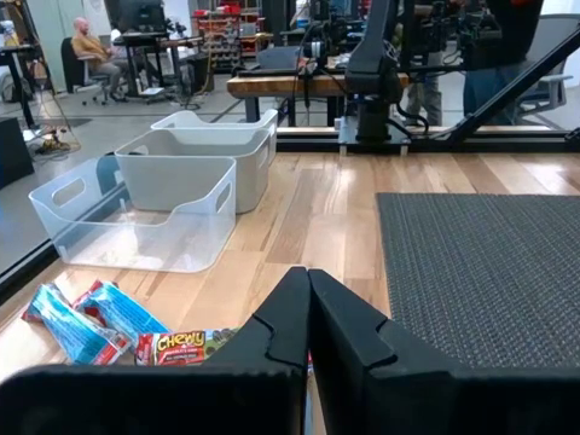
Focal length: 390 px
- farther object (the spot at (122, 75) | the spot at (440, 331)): the spot at (122, 75)
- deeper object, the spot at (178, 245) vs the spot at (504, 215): the spot at (504, 215)
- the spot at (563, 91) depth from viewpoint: 3.560 m
